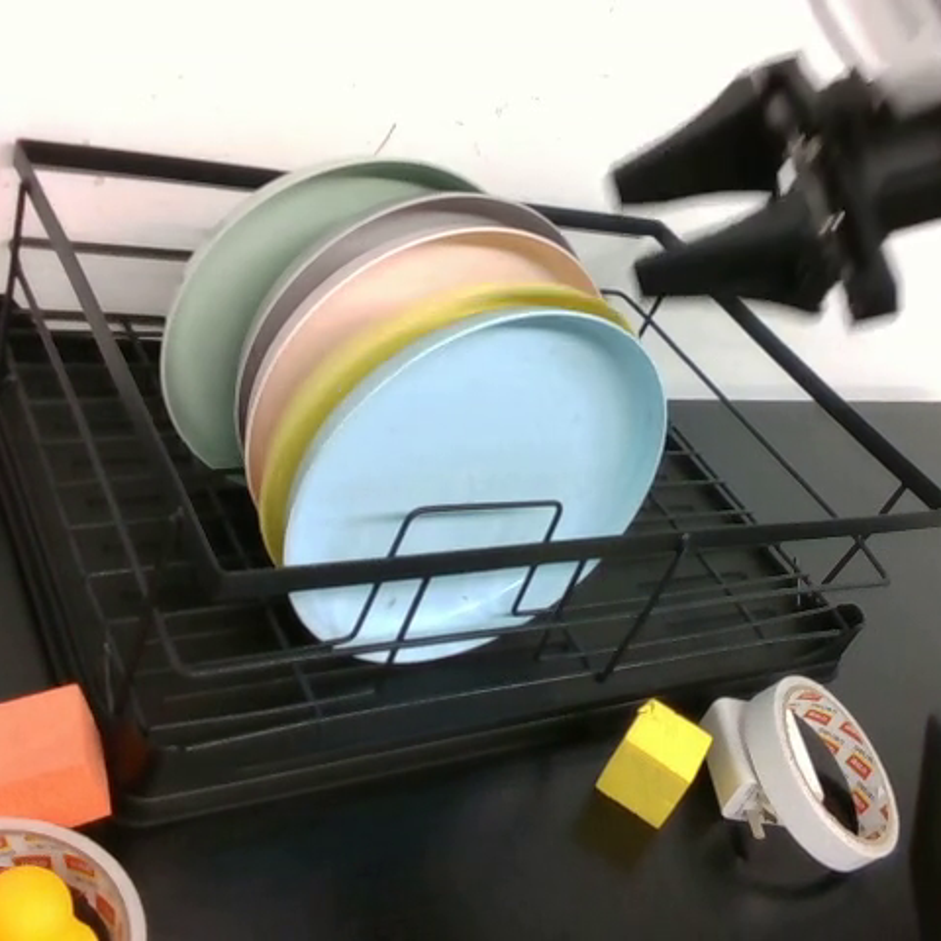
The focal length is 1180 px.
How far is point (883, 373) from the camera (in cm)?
106.7
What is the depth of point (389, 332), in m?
0.497
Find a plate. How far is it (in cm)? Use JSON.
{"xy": [289, 214], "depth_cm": 55.7}
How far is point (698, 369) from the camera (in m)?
0.887
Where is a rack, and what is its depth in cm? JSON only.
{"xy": [222, 706], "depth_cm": 51.9}
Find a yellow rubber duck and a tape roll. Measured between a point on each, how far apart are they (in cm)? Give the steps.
Yellow rubber duck: pixel (26, 900), depth ≈ 38.9 cm
Tape roll: pixel (785, 769), depth ≈ 57.3 cm
Gap in the image plane ≈ 28.3 cm
Depth gap = 57.3 − 38.9 = 18.4 cm
Straight-line distance = √(gap in the image plane² + depth gap²) = √(28.3² + 18.4²) = 33.8 cm
